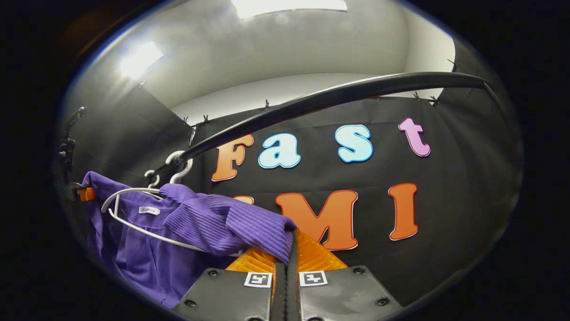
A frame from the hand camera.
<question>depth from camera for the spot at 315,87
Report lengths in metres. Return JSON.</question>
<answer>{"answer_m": 1.602}</answer>
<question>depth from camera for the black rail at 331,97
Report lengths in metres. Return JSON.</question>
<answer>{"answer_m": 0.111}</answer>
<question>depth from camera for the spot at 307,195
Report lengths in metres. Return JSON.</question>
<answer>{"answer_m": 0.688}</answer>
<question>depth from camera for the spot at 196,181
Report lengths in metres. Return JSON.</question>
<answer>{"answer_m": 0.882}</answer>
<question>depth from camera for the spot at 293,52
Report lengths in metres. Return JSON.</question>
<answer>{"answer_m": 1.393}</answer>
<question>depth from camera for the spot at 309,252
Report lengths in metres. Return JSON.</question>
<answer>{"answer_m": 0.093}</answer>
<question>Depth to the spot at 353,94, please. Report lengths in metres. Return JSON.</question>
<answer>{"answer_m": 0.103}</answer>
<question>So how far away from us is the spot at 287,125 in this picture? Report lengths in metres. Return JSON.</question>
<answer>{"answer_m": 0.939}</answer>
